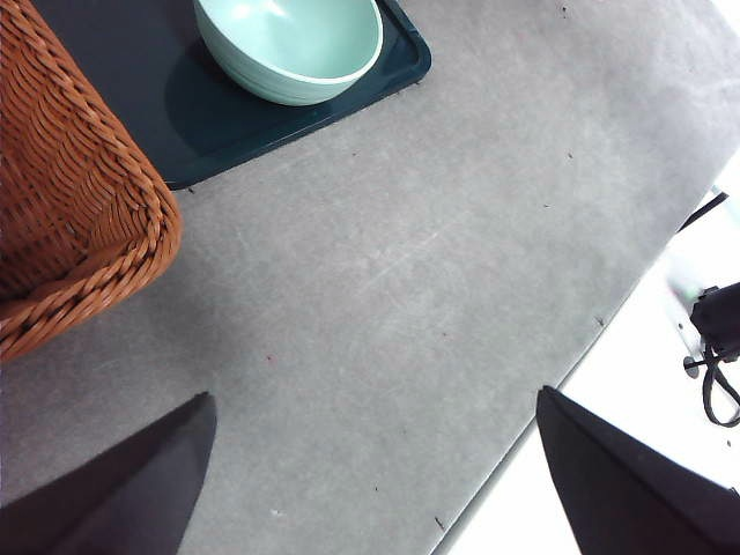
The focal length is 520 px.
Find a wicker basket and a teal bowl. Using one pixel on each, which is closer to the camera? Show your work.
Wicker basket: pixel (90, 230), depth: about 26.2 cm
Teal bowl: pixel (296, 52), depth: about 37.9 cm
Comparison: 26.2 < 37.9
Answer: wicker basket
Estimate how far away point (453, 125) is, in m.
0.44
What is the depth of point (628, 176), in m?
0.53
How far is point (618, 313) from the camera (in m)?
0.45
